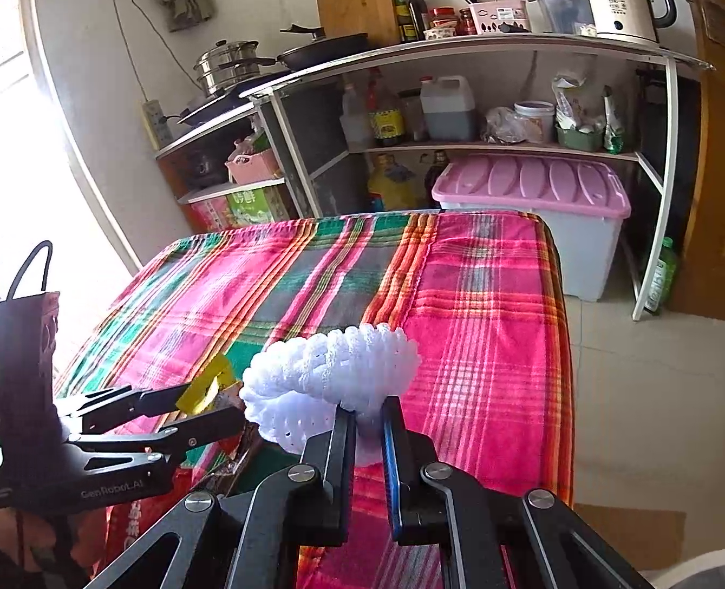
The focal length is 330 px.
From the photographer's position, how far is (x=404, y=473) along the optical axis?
0.073 meters

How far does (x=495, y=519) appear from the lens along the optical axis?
0.058 m

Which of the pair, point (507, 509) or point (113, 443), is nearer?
point (507, 509)

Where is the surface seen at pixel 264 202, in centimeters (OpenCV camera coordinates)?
(-36.0, -34.4, 116.8)

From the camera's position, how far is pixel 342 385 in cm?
10.3

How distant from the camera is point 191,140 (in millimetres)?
1008

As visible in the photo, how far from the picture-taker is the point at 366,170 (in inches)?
50.65

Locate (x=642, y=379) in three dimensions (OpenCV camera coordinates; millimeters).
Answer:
(699, 191, 589)

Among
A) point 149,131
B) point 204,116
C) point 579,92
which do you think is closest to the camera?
point 579,92

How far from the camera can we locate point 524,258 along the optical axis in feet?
0.838

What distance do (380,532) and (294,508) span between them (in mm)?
94

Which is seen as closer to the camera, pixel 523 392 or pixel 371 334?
pixel 371 334

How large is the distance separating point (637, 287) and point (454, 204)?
597mm

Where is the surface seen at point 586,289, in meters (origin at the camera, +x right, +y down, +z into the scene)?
(0.638, -0.028, 0.797)

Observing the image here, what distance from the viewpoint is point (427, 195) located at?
1.191m

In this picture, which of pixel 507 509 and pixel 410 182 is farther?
pixel 410 182

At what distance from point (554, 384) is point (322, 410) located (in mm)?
135

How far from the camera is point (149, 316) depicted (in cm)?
35.9

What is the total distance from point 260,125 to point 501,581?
1.162 m

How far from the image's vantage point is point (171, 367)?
26.9 cm

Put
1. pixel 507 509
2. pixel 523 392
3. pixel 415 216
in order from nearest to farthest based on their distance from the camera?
pixel 507 509, pixel 523 392, pixel 415 216

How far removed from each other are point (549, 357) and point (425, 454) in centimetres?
13.4

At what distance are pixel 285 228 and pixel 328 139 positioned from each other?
0.789 meters
